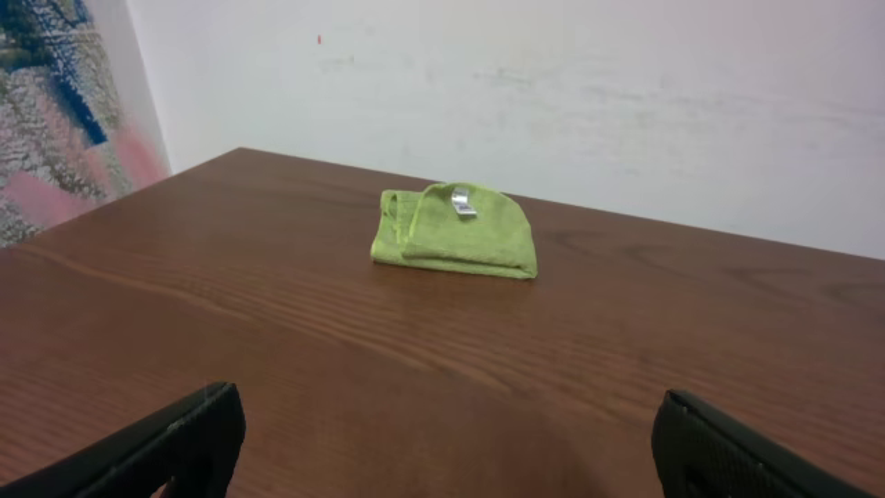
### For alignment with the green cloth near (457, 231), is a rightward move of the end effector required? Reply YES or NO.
YES

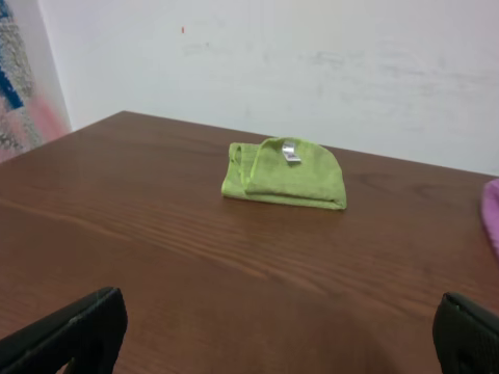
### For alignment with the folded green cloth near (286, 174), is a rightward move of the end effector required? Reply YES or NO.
YES

